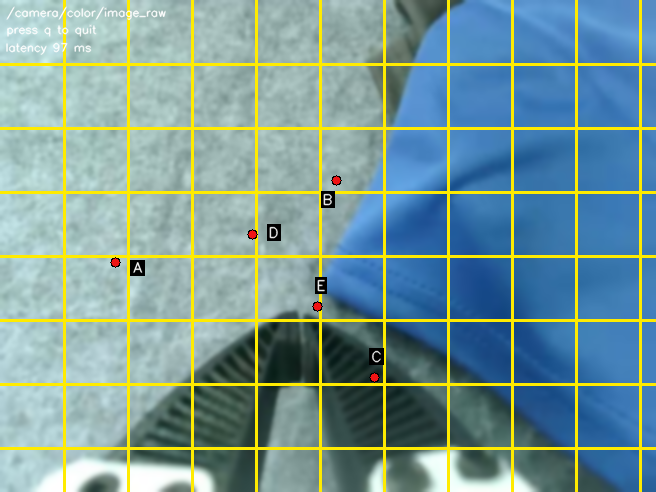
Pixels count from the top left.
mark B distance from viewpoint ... 17.4 centimetres
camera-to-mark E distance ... 16.7 centimetres
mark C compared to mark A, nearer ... mark C
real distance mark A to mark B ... 8.7 centimetres
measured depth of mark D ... 17.1 centimetres
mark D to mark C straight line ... 8.5 centimetres
